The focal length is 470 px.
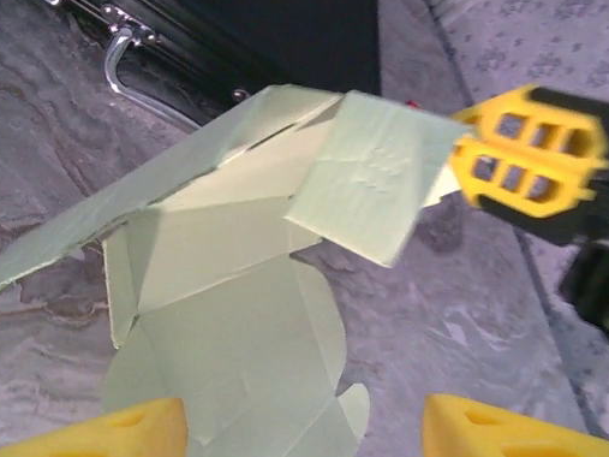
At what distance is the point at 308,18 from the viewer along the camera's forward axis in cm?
36.5

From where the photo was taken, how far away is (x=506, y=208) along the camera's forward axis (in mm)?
182

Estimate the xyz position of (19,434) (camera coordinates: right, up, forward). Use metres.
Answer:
(-0.124, -0.090, 0.198)

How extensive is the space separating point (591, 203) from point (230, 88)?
24.1 centimetres

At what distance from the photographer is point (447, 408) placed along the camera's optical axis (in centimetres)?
8.0

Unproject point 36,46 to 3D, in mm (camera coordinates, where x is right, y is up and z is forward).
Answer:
(-157, 107, 275)

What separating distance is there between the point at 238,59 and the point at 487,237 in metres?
0.403

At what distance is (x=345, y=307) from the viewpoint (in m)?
0.366

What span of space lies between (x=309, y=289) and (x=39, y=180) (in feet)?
0.585

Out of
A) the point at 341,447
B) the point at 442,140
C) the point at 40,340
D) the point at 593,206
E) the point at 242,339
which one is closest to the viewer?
the point at 442,140

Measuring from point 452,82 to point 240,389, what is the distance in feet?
1.969

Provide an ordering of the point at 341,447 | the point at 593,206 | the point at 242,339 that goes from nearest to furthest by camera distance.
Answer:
the point at 593,206 → the point at 242,339 → the point at 341,447

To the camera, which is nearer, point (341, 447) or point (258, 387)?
point (258, 387)

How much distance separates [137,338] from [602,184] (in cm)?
19.3

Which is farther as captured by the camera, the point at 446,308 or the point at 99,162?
the point at 446,308

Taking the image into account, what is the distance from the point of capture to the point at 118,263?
0.675ft

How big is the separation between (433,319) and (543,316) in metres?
0.259

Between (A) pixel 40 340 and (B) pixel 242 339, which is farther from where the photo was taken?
(B) pixel 242 339

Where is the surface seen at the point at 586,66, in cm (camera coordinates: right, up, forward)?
(39.9, 22.8, 67.5)

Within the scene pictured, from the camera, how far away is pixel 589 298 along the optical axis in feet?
0.606

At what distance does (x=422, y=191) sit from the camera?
0.132 meters

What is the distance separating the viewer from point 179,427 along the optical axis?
0.088 meters

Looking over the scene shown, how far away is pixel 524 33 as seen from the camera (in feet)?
2.422
